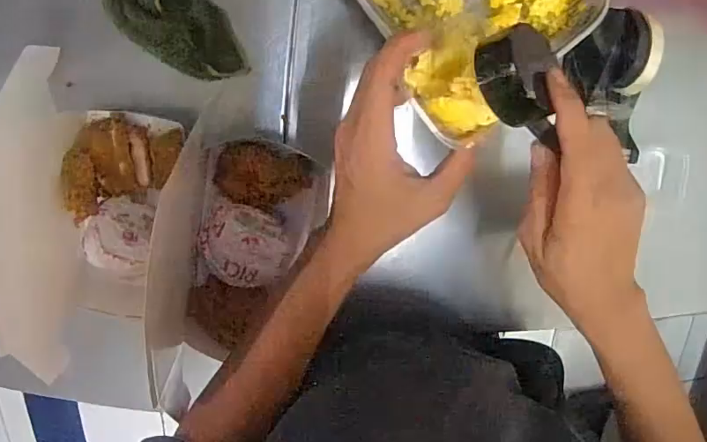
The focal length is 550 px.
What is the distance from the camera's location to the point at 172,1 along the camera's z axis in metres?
0.44

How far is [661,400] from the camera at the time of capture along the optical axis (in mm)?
333

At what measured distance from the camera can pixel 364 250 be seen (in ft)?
1.18

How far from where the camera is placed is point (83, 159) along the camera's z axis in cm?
43.2

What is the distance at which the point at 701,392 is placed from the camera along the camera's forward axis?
5.432ft

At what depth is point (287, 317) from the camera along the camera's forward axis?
37.0cm

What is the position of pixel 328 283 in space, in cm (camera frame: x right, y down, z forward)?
(-1.7, 4.2, 36.9)

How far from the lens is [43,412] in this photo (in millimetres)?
1486

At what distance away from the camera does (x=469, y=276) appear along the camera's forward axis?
55.5 cm

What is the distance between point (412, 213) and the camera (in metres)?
0.35

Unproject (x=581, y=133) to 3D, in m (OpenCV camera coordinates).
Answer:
(0.124, -0.047, 0.275)

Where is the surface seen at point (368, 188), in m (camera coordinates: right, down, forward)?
(0.009, -0.020, 0.341)

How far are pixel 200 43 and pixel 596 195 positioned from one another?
13.92 inches
